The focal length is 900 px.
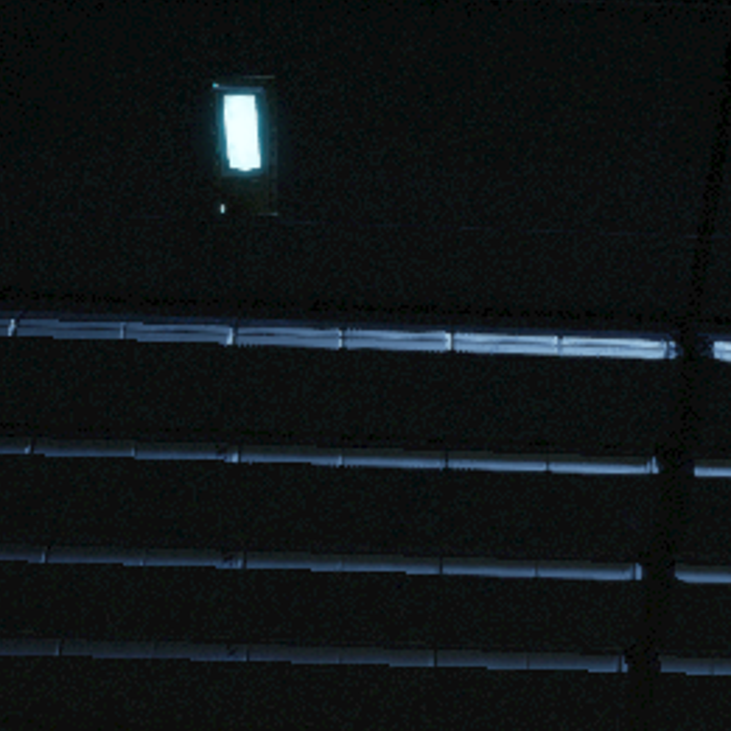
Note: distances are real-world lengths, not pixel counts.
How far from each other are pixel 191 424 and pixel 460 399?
1.92m

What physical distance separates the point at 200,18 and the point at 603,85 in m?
2.57

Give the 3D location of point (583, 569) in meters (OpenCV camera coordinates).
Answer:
(1.71, 1.55, 7.00)

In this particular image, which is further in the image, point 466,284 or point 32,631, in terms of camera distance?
point 32,631

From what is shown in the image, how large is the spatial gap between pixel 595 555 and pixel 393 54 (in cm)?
412

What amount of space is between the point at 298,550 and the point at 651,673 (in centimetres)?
307

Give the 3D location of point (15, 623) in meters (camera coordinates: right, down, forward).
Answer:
(-2.72, 1.98, 7.47)

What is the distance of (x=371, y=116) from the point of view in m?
5.68

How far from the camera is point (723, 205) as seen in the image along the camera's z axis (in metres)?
5.80

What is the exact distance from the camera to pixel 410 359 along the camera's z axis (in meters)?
6.22

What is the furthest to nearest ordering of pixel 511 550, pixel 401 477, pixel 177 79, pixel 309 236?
pixel 511 550 > pixel 401 477 > pixel 309 236 > pixel 177 79

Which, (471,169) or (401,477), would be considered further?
(401,477)

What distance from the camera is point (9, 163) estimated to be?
235 inches

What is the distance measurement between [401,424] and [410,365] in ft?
1.55

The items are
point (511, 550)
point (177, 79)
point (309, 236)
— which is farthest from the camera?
point (511, 550)

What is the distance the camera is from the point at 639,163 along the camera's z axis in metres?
5.70

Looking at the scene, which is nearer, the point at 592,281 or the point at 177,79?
the point at 177,79

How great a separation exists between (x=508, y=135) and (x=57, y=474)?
4.06 m

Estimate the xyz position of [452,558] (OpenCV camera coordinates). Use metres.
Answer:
(0.69, 1.46, 7.06)

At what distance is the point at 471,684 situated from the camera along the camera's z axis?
752cm

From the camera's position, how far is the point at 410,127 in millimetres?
5694

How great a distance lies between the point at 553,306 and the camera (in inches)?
244

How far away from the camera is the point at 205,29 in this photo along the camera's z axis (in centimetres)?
550
